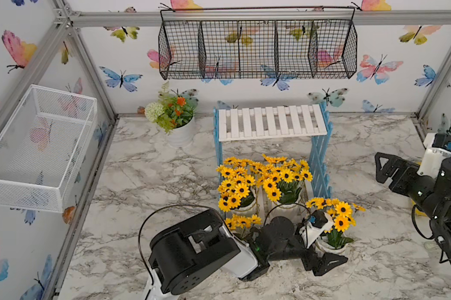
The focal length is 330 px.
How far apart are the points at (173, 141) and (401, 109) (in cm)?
87.6
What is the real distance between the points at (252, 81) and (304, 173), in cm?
45.7
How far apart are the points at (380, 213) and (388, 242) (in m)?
0.093
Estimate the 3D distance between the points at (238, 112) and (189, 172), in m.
0.322
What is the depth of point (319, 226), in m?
0.753
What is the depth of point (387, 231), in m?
0.943
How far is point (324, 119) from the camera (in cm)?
83.9
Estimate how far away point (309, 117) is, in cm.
84.5
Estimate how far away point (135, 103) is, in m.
1.204
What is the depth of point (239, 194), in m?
0.795
